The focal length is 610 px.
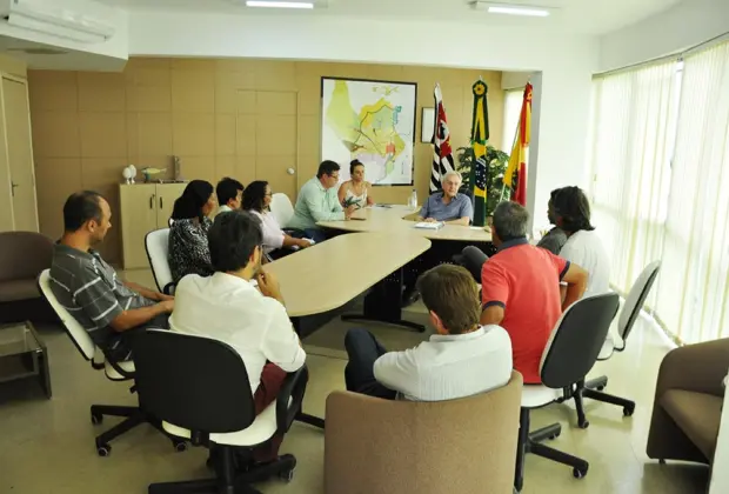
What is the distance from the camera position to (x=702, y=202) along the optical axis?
4.27 meters

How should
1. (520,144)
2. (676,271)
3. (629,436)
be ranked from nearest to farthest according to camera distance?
(629,436), (676,271), (520,144)

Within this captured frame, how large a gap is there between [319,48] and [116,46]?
191 cm

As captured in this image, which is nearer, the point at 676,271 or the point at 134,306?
the point at 134,306

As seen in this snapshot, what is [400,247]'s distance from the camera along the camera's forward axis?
4.50 m

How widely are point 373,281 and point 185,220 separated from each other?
4.03ft

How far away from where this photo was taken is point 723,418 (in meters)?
2.29

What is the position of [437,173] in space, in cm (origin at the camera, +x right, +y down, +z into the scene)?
(88, -88, 734)

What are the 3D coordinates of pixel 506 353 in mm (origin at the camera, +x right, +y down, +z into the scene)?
(469, 352, 2018)

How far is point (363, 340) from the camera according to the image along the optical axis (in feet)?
8.71

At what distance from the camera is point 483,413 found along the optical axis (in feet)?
6.30

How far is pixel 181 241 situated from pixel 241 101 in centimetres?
448

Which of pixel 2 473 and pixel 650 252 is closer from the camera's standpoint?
pixel 2 473

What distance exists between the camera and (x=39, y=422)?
3344 mm

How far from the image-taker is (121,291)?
9.55 ft

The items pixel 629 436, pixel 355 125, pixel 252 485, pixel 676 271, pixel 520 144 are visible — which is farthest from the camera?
pixel 355 125

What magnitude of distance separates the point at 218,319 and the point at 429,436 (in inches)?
33.9

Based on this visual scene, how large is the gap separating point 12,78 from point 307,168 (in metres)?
3.50

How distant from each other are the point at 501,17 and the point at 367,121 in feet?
9.39

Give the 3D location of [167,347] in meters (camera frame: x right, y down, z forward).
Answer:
(-0.68, 0.35, 2.12)

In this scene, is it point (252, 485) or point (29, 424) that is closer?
point (252, 485)

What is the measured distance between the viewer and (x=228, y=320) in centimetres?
220

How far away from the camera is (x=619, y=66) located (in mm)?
5922
